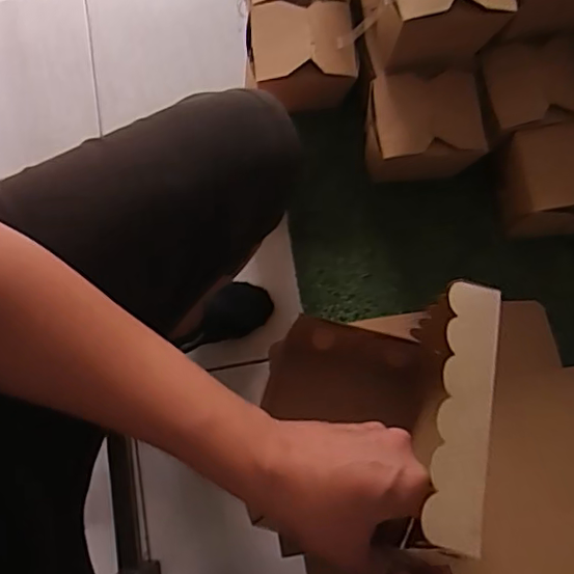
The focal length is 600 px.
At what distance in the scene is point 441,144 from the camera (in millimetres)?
552

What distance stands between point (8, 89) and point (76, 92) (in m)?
0.14

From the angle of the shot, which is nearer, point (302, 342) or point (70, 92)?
point (302, 342)

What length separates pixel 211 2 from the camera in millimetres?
1196

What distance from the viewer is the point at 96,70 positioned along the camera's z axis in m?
1.17

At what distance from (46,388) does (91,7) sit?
108.0cm

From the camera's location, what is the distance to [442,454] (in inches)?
13.88

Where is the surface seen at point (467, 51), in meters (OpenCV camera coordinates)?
(0.159, -0.209, 0.536)

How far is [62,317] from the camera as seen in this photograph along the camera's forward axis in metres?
0.34

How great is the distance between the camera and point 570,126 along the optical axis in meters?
0.57

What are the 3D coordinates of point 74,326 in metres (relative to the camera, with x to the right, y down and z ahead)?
(-0.125, 0.023, 0.342)

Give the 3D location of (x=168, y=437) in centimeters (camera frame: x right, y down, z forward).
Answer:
(-7.3, 9.2, 36.2)

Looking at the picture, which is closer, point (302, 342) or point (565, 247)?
point (302, 342)

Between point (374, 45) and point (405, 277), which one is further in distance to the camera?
point (405, 277)

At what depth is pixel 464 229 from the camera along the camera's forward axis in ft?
2.04

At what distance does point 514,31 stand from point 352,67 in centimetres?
15.0

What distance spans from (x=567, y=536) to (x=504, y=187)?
0.32 metres

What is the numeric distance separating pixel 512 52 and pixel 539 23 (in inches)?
1.23

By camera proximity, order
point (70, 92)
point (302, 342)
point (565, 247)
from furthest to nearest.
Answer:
point (70, 92), point (565, 247), point (302, 342)

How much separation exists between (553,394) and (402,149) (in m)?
0.27

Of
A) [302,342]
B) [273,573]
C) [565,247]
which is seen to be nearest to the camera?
[302,342]

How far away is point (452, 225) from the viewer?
621 millimetres

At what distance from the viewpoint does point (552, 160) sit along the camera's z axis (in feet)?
1.87
